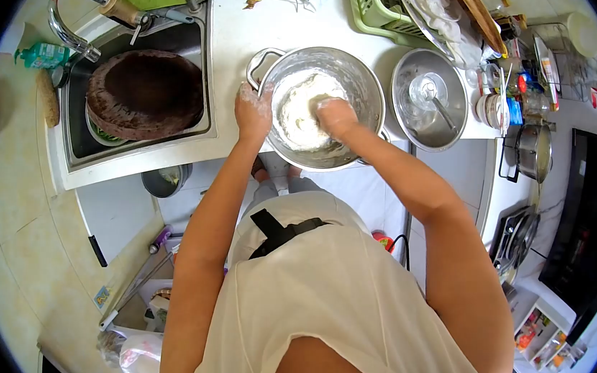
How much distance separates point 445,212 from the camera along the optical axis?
254 mm

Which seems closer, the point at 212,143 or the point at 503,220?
the point at 212,143

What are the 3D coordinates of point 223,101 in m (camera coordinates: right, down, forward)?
(-0.189, -0.210, 0.501)

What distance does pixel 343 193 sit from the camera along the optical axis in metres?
1.45

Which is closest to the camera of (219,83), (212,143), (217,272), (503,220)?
(217,272)

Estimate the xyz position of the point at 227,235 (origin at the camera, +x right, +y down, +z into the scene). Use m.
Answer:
(-0.116, 0.079, 0.342)

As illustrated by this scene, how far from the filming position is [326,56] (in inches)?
16.61

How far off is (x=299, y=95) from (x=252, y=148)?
0.18 m

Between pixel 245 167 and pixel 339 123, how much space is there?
0.19 m

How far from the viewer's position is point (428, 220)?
0.29 metres

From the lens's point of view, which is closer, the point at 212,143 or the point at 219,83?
the point at 219,83

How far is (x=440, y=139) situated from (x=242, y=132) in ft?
1.99

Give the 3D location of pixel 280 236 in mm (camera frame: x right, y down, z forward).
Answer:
(-30, 84, 367)

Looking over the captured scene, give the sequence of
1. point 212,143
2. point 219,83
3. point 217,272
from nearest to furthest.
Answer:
point 217,272 → point 219,83 → point 212,143

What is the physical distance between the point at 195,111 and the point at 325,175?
1.00m

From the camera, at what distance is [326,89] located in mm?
464

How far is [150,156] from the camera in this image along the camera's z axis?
0.51 metres

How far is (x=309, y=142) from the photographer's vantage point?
53.9 cm

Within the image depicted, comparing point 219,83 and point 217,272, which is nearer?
point 217,272

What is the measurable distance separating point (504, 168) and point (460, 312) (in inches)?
36.45

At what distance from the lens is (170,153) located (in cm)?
51.7

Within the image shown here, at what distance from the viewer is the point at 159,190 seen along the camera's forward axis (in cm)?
128.0

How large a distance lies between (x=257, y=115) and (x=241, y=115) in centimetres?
2.9
